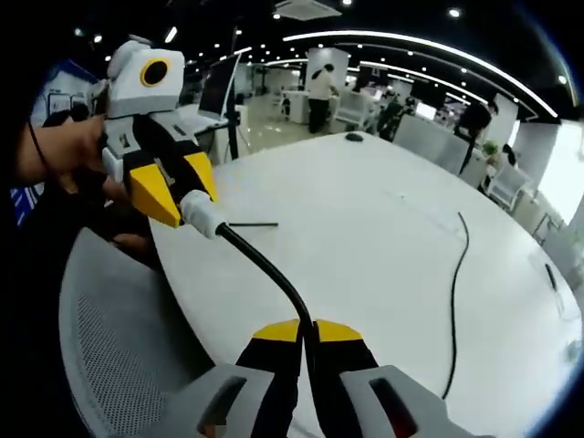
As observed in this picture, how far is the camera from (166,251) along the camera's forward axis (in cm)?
31.7

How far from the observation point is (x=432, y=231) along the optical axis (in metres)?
0.42

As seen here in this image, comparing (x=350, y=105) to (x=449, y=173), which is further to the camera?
(x=350, y=105)

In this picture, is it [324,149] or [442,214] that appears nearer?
[442,214]

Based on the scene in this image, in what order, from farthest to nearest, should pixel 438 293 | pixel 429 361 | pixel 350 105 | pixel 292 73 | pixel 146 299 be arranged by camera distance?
pixel 292 73 > pixel 350 105 > pixel 438 293 > pixel 146 299 > pixel 429 361

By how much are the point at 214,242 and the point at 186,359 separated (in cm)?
22.5

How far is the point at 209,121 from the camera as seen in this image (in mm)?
521

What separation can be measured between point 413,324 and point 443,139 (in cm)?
106.7

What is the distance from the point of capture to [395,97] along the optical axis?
4.01 meters

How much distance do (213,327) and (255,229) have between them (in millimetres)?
209

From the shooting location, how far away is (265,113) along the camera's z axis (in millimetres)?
4157

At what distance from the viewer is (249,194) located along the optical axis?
470 millimetres

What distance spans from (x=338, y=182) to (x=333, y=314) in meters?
0.39

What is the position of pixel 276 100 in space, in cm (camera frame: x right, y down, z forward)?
(-60.2, -324.3, 420.7)

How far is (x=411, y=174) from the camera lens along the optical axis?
665mm

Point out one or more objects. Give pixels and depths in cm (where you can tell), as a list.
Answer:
- cable [275,275]
- mesh chair [110,357]
- gland [199,213]: 10.1 cm

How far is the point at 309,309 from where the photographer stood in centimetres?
26.6

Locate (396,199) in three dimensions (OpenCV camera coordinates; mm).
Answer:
(280, -79, 510)
